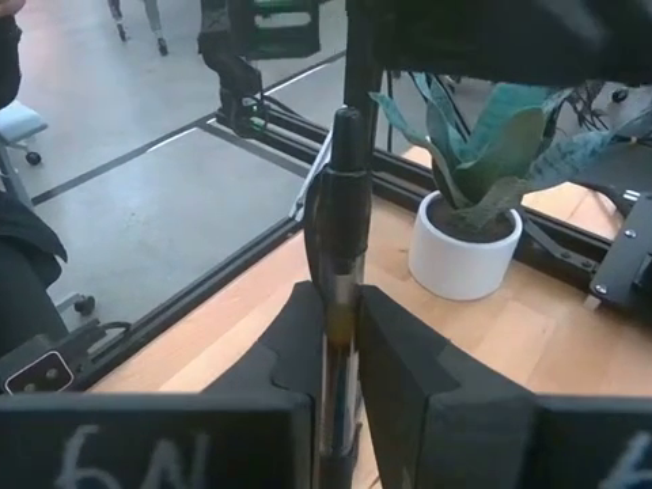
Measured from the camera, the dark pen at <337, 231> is 9.2 centimeters away.
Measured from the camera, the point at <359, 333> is 9.3 centimeters away.
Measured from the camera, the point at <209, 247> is 177.9 centimeters away.
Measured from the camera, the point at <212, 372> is 39.0 centimeters away.
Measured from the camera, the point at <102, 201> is 199.8 centimeters away.
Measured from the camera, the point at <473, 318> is 44.7 centimeters away.
